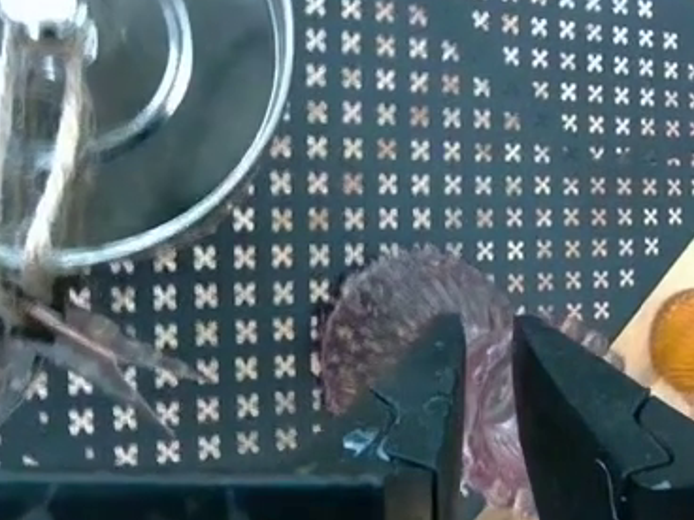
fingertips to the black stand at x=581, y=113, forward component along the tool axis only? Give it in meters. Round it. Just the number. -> 0.13
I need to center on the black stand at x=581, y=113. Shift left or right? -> right
